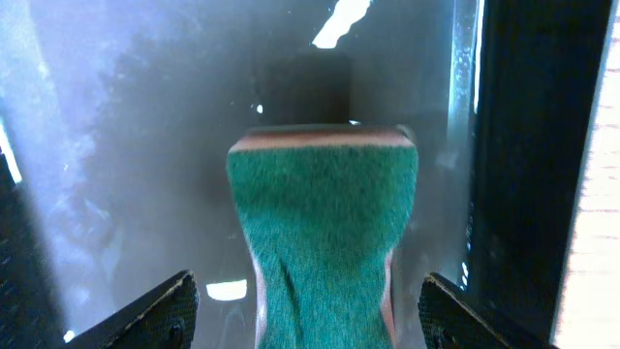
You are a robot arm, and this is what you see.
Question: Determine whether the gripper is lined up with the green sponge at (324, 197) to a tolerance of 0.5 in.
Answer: no

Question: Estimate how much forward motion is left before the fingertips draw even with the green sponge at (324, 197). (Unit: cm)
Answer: 0.7

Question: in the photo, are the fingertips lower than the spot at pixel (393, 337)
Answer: no

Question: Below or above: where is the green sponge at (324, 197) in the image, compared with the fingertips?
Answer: above

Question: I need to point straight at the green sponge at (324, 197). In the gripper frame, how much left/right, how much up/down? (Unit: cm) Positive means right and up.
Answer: 0.5, 2.8

